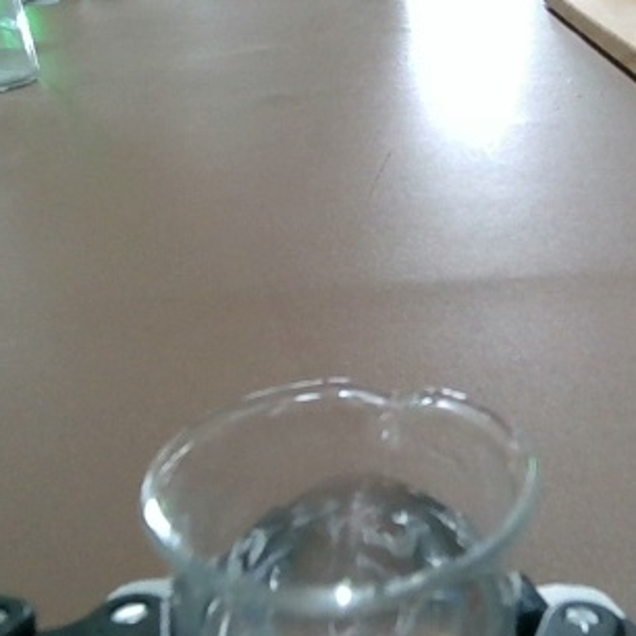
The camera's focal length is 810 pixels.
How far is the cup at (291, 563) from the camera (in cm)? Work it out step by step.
Physical size ~ 5.5 cm
Opposite edges: (167, 563), (506, 563)
Size in the image = 506 - 167 = 339 px
Depth = focal length * physical size / size in the image = 810 * 5.5 / 339 = 13.1 cm
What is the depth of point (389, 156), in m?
0.400
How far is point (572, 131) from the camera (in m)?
0.419
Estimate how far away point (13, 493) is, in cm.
19.3
